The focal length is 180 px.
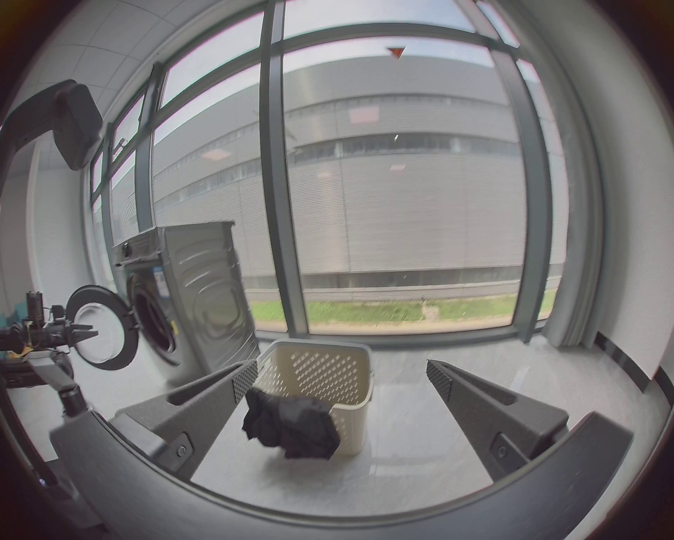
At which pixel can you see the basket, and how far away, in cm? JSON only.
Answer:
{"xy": [316, 373], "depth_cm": 66.8}

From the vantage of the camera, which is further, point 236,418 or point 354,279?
point 354,279

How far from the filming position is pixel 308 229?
1006mm

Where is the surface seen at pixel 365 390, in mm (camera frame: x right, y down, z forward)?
(108, 462, 617)

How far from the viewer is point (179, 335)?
520mm

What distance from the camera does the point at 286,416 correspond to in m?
0.367

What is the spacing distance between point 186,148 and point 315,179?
117.8 cm

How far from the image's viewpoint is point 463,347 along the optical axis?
3.023 feet

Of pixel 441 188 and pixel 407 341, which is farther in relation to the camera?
pixel 407 341

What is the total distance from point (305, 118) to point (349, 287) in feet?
3.268

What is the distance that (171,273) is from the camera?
477mm

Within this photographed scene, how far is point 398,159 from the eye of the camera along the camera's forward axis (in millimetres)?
816

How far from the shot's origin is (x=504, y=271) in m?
0.862

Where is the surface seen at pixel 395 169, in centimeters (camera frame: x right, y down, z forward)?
(29.2, -50.7, 83.3)

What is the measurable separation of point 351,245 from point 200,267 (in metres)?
0.727

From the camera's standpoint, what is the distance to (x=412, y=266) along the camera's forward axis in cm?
95.8

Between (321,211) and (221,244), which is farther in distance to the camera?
(321,211)

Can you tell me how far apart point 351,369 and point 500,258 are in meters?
1.029
